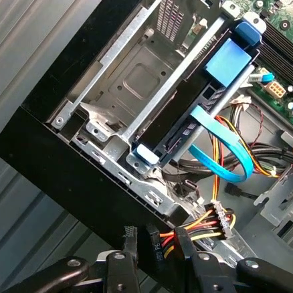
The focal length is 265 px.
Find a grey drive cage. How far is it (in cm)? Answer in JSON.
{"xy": [138, 73], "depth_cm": 33.5}
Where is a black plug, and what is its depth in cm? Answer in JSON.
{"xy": [154, 242], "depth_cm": 15.7}
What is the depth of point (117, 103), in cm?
33.7
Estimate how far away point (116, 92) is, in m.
0.336
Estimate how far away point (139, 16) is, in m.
0.167
